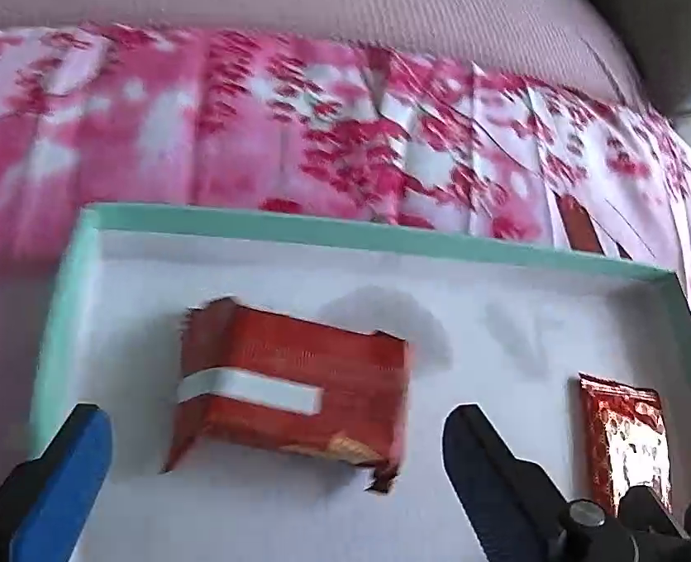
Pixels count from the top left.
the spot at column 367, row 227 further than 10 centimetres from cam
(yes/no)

Yes.

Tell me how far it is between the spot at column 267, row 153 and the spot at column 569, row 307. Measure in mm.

166 millimetres.

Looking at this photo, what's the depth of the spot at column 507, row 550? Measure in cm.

7.8 centimetres.

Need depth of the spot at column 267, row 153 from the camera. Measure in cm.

22.3 centimetres.

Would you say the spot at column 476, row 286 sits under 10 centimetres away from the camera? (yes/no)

No.

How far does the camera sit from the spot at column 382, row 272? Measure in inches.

8.0 inches.

